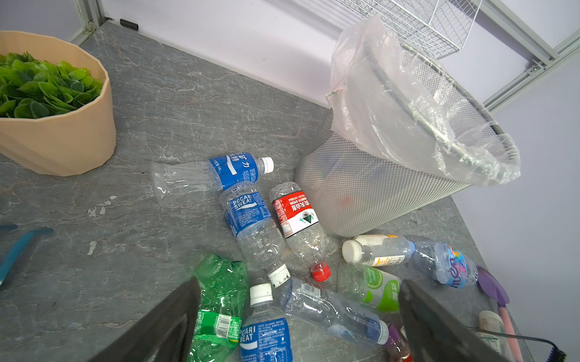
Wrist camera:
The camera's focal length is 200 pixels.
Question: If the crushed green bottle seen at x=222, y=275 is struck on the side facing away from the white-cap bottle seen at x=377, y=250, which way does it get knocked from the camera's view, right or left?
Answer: Right

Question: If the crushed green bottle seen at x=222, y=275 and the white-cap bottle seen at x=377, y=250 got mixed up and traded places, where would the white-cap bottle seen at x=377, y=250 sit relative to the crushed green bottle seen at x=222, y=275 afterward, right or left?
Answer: Left

